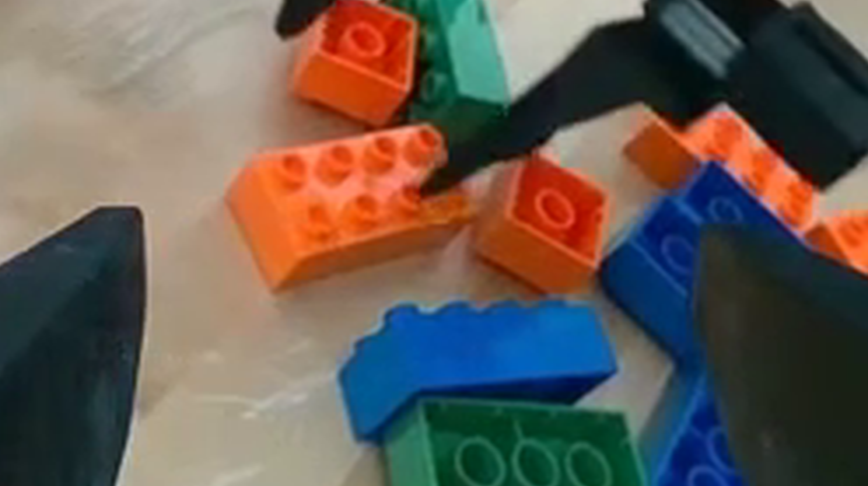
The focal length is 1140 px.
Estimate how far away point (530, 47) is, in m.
0.419
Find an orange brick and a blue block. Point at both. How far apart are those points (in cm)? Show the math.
Orange brick: pixel (334, 215), depth ≈ 30.5 cm
Blue block: pixel (460, 351), depth ≈ 28.0 cm
Difference in the image plane ≈ 4.3 cm
Depth difference = 30.5 - 28.0 = 2.5 cm
Distance = sqrt(difference in the image plane^2 + depth difference^2) = sqrt(4.3^2 + 2.5^2) = 5.0 cm
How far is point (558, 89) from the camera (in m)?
0.264
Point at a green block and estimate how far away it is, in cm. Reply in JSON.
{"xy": [512, 473], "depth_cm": 27.8}
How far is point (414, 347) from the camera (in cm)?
27.5
